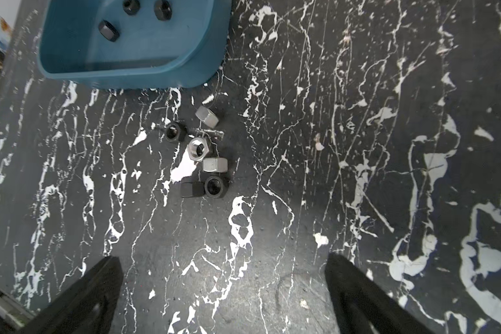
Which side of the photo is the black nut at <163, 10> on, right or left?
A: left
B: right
A

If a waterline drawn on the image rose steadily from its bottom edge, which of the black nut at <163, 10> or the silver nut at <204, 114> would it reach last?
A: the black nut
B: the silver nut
A

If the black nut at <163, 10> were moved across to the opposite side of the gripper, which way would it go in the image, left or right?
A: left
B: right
B

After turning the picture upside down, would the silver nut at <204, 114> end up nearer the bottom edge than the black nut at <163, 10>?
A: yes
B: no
B

